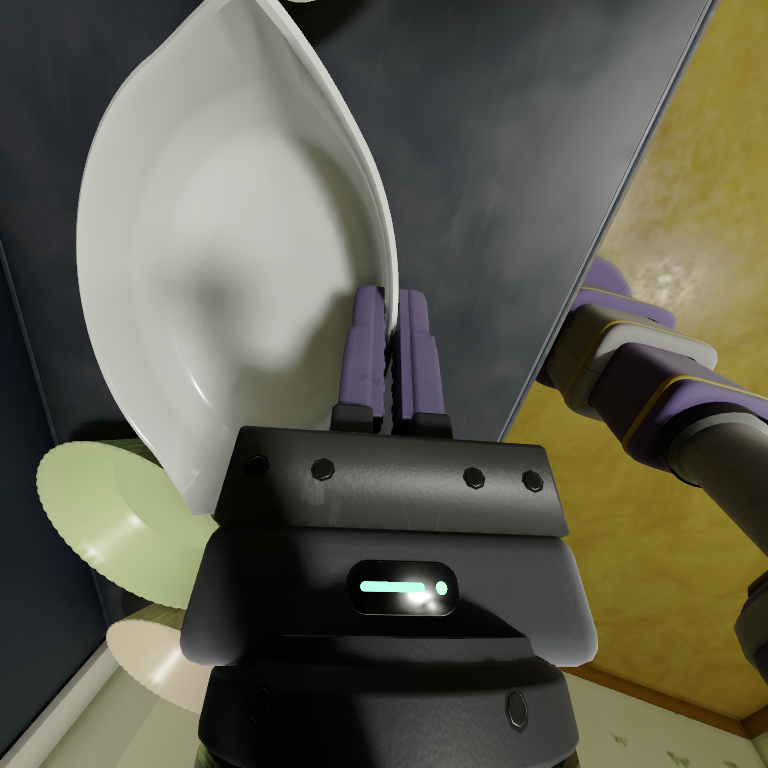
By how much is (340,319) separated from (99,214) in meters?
0.10

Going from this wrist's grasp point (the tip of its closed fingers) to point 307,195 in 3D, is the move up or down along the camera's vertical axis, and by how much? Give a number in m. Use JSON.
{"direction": "up", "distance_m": 0.047}

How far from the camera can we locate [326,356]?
0.16 m

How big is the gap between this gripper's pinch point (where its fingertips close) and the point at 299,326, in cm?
5.4

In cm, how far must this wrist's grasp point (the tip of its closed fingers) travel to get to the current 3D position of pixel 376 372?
4.1

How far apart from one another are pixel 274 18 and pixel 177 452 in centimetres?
17.0

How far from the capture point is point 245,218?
144 millimetres

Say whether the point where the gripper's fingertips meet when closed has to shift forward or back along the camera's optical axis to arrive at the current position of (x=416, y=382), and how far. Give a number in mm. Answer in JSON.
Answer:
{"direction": "back", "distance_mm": 32}

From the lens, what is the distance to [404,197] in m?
0.15

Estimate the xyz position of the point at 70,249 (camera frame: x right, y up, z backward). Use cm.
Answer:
(-19.5, 8.3, -20.4)

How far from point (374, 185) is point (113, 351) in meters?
0.14

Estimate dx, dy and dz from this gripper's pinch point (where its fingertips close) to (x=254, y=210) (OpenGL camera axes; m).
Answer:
(-0.058, 0.044, -0.015)

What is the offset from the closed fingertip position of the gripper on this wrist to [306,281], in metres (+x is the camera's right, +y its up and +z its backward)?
(-0.037, 0.016, -0.024)

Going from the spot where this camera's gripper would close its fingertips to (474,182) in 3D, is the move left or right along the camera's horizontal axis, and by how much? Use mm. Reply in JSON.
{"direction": "right", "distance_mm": 38}

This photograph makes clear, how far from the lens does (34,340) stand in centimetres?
24.2

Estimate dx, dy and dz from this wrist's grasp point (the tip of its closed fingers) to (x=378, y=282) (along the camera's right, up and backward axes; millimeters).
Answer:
(-4, 13, -14)

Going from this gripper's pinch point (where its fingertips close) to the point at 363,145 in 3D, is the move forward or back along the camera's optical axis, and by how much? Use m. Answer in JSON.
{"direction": "back", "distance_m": 0.033}

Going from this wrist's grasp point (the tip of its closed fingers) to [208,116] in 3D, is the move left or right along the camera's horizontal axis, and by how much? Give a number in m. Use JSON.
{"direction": "left", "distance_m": 0.064}

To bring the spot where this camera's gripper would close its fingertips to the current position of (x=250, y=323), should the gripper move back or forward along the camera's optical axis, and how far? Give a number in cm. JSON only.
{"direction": "forward", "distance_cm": 3.7}

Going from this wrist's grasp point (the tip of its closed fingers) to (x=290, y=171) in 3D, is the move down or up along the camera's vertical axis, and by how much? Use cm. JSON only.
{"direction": "up", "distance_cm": 5.5}
